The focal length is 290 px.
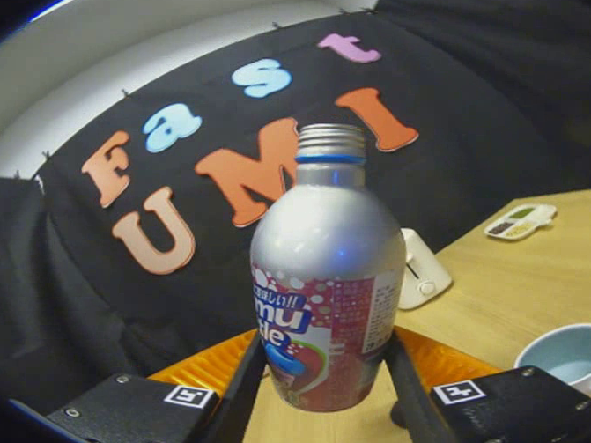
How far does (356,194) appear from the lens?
0.104 metres

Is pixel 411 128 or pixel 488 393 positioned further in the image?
pixel 411 128

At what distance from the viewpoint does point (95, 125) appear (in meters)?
0.817

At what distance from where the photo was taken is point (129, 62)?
3.170 feet

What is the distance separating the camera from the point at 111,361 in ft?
2.350

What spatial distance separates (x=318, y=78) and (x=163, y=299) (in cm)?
89.8

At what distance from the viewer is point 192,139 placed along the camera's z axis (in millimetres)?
790

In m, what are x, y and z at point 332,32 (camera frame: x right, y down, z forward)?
(0.109, -0.725, 0.756)

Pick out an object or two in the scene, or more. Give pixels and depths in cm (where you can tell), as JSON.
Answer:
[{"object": "orange ribbed coaster", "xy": [448, 362], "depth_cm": 8.9}, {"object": "pale blue cup", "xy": [570, 353]}, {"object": "silver metal bottle", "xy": [325, 254], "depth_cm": 9.3}]

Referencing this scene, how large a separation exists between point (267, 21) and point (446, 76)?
742 millimetres

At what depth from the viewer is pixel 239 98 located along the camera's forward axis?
0.778 m

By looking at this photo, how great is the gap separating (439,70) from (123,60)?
4.383ft

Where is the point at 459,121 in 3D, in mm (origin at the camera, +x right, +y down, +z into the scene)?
(467, -338, 693)

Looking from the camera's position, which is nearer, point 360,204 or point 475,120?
point 360,204

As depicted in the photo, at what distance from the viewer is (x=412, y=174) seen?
720mm

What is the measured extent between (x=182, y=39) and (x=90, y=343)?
142.3 cm

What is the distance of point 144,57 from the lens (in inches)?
37.87

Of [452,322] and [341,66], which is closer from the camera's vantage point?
[452,322]
